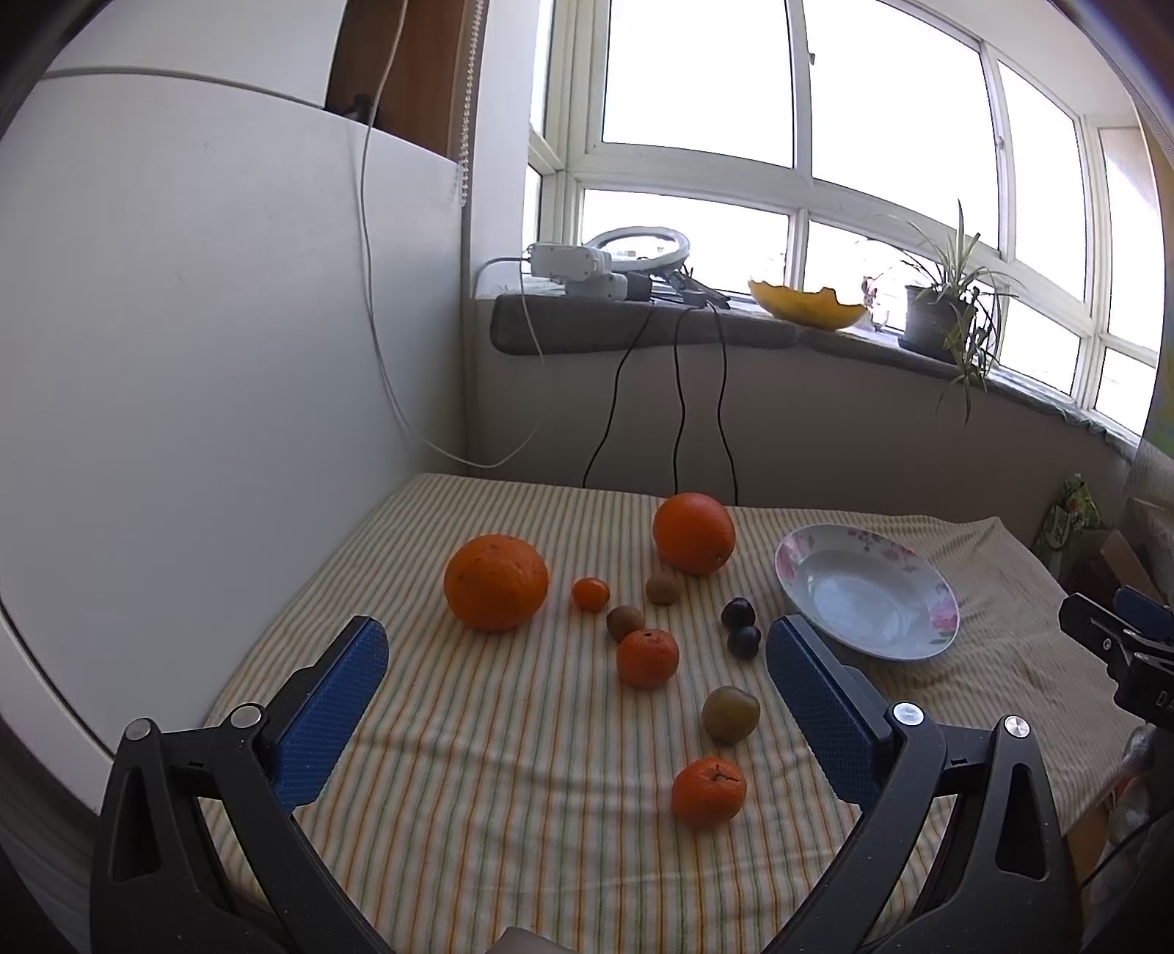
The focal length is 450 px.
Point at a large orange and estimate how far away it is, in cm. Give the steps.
Pixel: (496, 583)
Edges: (443, 583), (549, 583)
Span in pixels = 549 - 443 = 106 px
Physical span ≈ 7.1 cm
Depth = focal length * physical span / span in pixels = 450 * 7.1 / 106 = 30.1 cm
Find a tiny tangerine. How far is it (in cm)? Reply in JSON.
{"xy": [591, 592], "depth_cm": 31.9}
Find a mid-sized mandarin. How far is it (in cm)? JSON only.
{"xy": [647, 658], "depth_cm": 24.7}
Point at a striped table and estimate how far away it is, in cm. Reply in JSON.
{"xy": [476, 771], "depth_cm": 19.6}
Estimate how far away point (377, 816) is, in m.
0.163
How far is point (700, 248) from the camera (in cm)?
116.1
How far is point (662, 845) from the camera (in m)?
0.162
